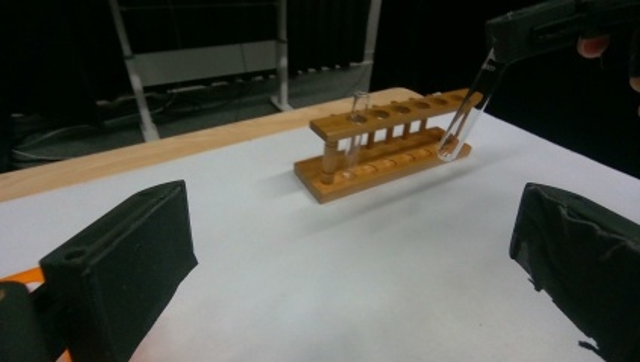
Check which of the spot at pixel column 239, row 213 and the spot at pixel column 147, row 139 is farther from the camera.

The spot at pixel column 147, row 139

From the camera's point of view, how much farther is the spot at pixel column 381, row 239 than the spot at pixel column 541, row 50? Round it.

0.13 meters

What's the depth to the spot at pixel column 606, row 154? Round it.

0.80 meters

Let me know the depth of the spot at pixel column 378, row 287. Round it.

0.28 meters

